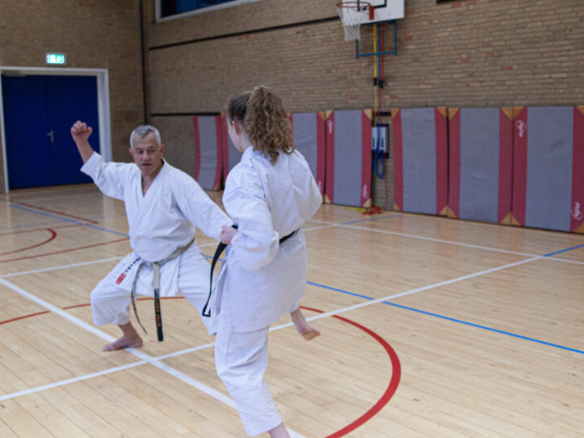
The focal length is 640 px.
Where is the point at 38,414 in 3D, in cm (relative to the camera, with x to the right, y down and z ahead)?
(-150, 115, 380)

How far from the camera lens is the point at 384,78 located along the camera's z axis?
11.6 metres

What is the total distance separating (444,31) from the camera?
10.7m

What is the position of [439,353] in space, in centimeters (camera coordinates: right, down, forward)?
(107, 98, 469)

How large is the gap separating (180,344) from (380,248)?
13.5 feet

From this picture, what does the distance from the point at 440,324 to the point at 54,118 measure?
13549 millimetres

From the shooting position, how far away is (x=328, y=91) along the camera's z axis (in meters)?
12.6

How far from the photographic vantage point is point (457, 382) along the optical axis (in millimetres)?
4187

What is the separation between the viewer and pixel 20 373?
175 inches

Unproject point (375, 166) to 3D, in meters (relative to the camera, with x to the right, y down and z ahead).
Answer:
(1.53, -0.96, 11.85)

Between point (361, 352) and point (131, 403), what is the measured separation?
5.59 ft

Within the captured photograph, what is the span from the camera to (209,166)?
1540 cm

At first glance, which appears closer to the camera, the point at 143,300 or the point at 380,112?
the point at 143,300

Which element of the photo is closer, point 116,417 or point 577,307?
point 116,417

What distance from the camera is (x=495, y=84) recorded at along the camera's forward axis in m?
10.1

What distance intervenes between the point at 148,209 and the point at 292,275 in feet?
5.04

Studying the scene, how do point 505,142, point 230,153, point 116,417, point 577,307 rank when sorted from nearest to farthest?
point 116,417, point 577,307, point 505,142, point 230,153

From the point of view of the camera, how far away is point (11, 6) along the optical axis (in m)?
14.8

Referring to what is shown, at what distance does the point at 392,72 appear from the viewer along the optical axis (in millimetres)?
11494

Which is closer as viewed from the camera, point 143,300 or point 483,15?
point 143,300

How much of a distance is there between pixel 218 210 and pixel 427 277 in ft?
11.8

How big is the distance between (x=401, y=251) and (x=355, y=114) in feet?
14.3

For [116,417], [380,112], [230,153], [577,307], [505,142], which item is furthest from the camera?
[230,153]
